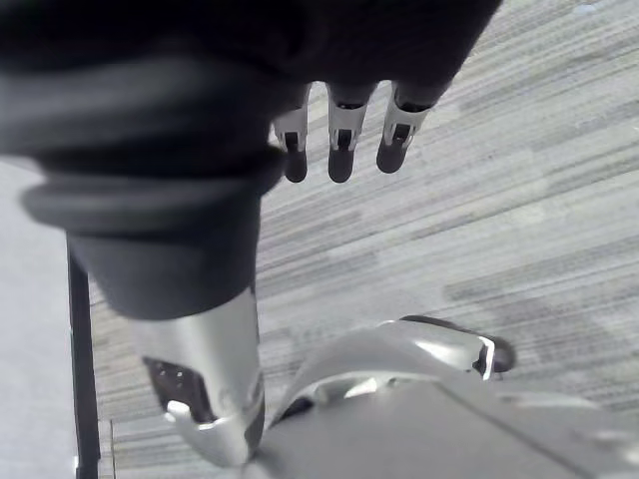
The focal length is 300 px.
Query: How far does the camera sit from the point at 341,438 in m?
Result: 0.187 m
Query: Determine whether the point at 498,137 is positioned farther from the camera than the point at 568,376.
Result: yes
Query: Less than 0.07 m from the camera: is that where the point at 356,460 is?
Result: no
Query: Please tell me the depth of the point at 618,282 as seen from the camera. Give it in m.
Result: 0.480 m
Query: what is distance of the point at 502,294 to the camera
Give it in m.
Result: 0.539 m
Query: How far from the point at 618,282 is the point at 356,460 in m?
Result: 0.568 m
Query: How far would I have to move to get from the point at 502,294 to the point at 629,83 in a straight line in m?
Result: 0.439 m
